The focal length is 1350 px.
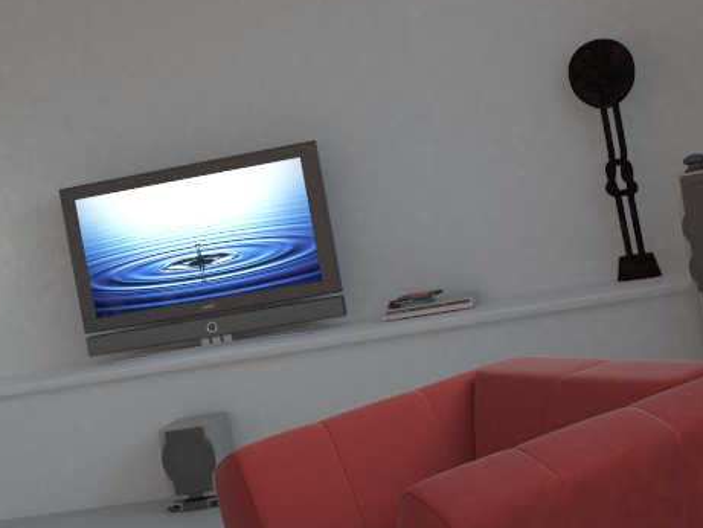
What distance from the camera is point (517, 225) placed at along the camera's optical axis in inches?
262

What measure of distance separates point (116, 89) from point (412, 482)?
4041 mm

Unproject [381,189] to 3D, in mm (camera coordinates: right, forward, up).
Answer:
(151, 6781, 372)

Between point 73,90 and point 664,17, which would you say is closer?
point 664,17

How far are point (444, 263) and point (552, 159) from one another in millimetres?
735

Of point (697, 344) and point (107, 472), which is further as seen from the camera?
point (107, 472)

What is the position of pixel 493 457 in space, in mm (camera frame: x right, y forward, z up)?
(282, 2727, -384)

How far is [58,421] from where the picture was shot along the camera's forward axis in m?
6.57

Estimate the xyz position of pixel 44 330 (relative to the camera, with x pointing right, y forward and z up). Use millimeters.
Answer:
(-1642, 7189, -355)

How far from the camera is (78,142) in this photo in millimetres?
7068

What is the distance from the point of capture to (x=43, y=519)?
649 centimetres

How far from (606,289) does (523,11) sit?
4.72ft

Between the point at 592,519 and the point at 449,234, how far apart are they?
4098 millimetres

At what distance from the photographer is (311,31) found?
6783mm

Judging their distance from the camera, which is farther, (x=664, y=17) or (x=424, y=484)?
(x=664, y=17)

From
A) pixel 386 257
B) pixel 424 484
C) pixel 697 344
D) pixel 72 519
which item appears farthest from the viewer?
pixel 386 257

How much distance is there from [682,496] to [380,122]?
4.15m

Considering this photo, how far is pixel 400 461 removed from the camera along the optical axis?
3.52 meters

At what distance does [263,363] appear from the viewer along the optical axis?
6.35 meters

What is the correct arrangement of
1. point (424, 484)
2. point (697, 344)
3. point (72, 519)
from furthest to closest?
1. point (72, 519)
2. point (697, 344)
3. point (424, 484)

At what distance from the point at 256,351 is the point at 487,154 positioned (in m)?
1.50

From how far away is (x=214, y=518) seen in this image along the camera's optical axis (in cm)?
587

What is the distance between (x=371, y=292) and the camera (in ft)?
22.4
